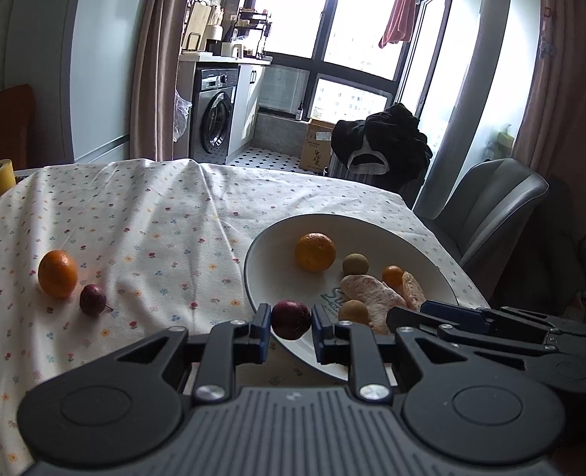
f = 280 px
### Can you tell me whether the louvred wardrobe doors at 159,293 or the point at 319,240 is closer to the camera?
not in this picture

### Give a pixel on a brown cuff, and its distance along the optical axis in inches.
no brown cuff in view

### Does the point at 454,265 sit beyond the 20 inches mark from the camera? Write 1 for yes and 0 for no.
0

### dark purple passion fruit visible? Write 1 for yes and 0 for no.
1

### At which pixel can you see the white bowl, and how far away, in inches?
280,234, 11 inches

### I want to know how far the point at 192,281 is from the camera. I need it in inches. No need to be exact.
approximately 10 inches

